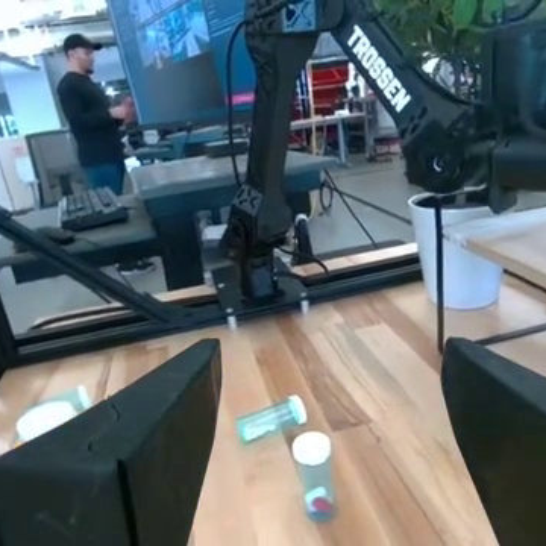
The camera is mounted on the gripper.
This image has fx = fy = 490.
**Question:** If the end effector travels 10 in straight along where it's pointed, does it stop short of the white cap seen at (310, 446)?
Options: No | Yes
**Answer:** No

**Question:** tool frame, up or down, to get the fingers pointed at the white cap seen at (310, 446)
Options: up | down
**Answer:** down

